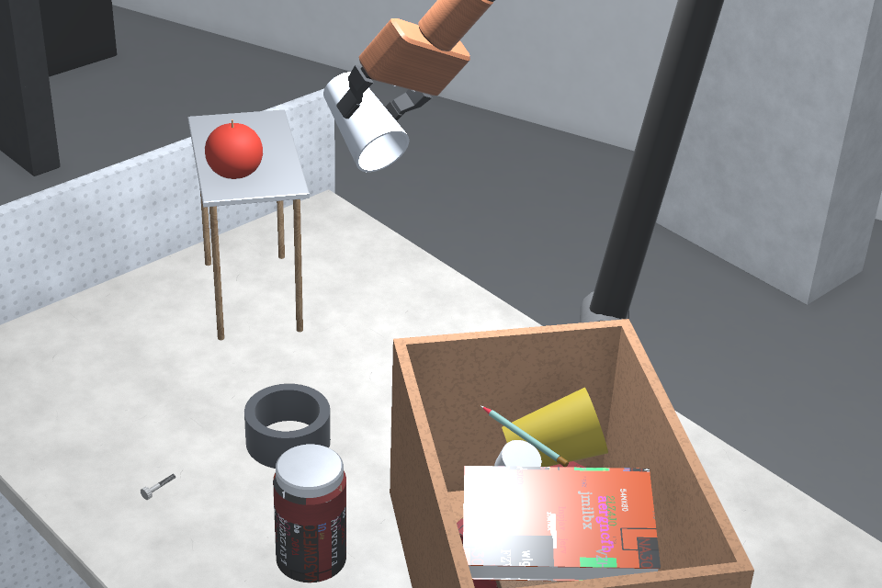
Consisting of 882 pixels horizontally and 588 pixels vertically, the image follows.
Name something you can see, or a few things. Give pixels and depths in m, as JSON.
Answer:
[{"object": "cup", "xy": [367, 128], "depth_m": 1.598}]

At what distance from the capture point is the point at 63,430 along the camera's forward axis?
1.737m

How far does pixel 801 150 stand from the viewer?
3.274 m

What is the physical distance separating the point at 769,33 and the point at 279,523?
82.39 inches

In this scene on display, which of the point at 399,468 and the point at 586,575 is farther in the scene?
the point at 399,468

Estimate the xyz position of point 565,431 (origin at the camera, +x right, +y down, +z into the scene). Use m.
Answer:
(0.131, 0.144, 1.530)

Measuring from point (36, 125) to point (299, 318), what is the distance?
2.054 meters

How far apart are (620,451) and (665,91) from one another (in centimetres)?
39.8

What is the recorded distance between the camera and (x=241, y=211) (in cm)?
211.0

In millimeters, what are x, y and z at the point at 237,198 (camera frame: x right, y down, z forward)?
(-246, -115, 1760)

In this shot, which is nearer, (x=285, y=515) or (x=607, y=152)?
(x=285, y=515)

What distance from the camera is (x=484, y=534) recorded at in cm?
140.5

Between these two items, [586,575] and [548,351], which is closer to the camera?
[586,575]

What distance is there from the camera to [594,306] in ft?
5.694

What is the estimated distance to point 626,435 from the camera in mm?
1592

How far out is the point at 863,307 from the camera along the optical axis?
3437mm

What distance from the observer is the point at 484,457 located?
5.408 ft

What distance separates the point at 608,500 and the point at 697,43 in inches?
19.02
